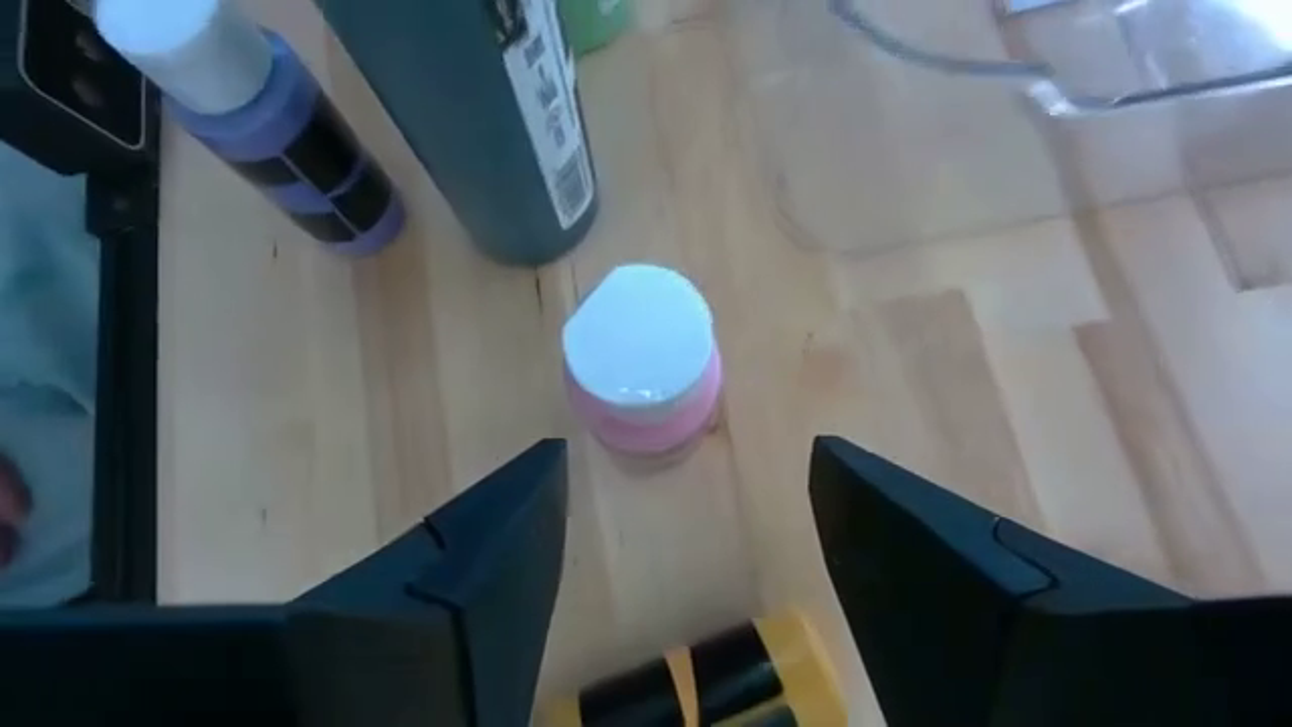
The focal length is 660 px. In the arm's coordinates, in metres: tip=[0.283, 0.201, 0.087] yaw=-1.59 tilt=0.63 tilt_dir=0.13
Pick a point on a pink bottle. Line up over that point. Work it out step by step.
Pink bottle: pixel (640, 352)
Where the gripper would land: (711, 500)
Offset right in the picture: about -0.011 m
Offset up in the picture: about 0.020 m
Picture right, in the arm's axes = (cos(yaw), sin(yaw)) = (cos(-1.59), sin(-1.59)) = (-0.019, -1.000)
Picture up, in the arm's axes = (-sin(yaw), cos(yaw)) = (1.000, -0.019)
Move = offset right * picture right + offset up * picture up = -0.011 * (-0.019, -1.000) + 0.020 * (1.000, -0.019) = (0.020, 0.011) m
Goal = tip + move = (0.283, 0.201) + (0.020, 0.011) = (0.303, 0.212) m
Distance to move = sqrt(0.020^2 + 0.011^2) = 0.023 m
Lined up before the move (within 0.02 m)? 0.023 >= 0.02, so no
